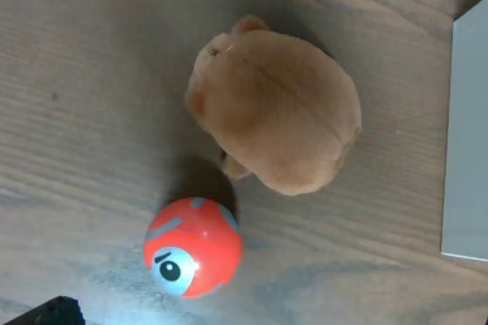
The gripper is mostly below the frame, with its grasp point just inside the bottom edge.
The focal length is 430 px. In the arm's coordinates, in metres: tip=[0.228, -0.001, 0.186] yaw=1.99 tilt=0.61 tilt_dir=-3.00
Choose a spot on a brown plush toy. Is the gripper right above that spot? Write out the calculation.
Brown plush toy: pixel (272, 94)
Where the gripper would land: (224, 264)
Error right in the picture ≈ 0.020 m
Error up in the picture ≈ 0.091 m
Picture right, in the arm's axes = (cos(yaw), sin(yaw)) = (cos(1.99), sin(1.99)) = (-0.407, 0.913)
Picture up, in the arm's axes = (-sin(yaw), cos(yaw)) = (-0.913, -0.407)
Move = error right · picture right + error up · picture up = 0.020 · (-0.407, 0.913) + 0.091 · (-0.913, -0.407) = (-0.091, -0.019) m
Target = tip + move = (0.228, -0.001) + (-0.091, -0.019) = (0.137, -0.020) m
Distance to move = √((-0.091)² + (-0.019)²) = 0.093 m
Lined up (within 0.02 m)? 0.093 ≥ 0.02, so no
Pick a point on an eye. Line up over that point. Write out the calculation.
Eye: pixel (174, 263)
Where the gripper would land: (224, 264)
Error right in the picture ≈ -0.028 m
Error up in the picture ≈ 0.001 m
Picture right, in the arm's axes = (cos(yaw), sin(yaw)) = (cos(1.99), sin(1.99)) = (-0.407, 0.913)
Picture up, in the arm's axes = (-sin(yaw), cos(yaw)) = (-0.913, -0.407)
Move = error right · picture right + error up · picture up = -0.028 · (-0.407, 0.913) + 0.001 · (-0.913, -0.407) = (0.010, -0.026) m
Target = tip + move = (0.228, -0.001) + (0.010, -0.026) = (0.238, -0.027) m
Distance to move = √(0.010² + (-0.026)²) = 0.028 m
Lined up already (within 0.02 m)? 0.028 ≥ 0.02, so no
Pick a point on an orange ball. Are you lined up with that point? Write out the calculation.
Orange ball: pixel (193, 240)
Where the gripper would land: (224, 264)
Error right in the picture ≈ -0.018 m
Error up in the picture ≈ 0.014 m
Picture right, in the arm's axes = (cos(yaw), sin(yaw)) = (cos(1.99), sin(1.99)) = (-0.407, 0.913)
Picture up, in the arm's axes = (-sin(yaw), cos(yaw)) = (-0.913, -0.407)
Move = error right · picture right + error up · picture up = -0.018 · (-0.407, 0.913) + 0.014 · (-0.913, -0.407) = (-0.005, -0.022) m
Target = tip + move = (0.228, -0.001) + (-0.005, -0.022) = (0.223, -0.023) m
Distance to move = √((-0.005)² + (-0.022)²) = 0.023 m
Lined up (within 0.02 m)? 0.023 ≥ 0.02, so no
